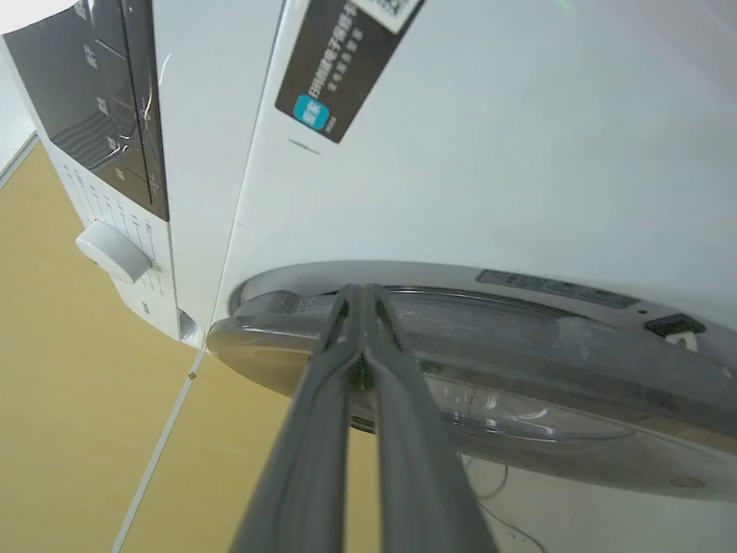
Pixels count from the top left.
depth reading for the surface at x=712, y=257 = 135 millimetres
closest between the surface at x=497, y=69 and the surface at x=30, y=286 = the surface at x=497, y=69
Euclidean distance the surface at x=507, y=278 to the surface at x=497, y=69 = 93 millimetres
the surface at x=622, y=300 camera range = 162 millimetres
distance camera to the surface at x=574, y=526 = 702 millimetres
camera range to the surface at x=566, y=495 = 743 millimetres
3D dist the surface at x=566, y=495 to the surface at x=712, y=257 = 795 millimetres
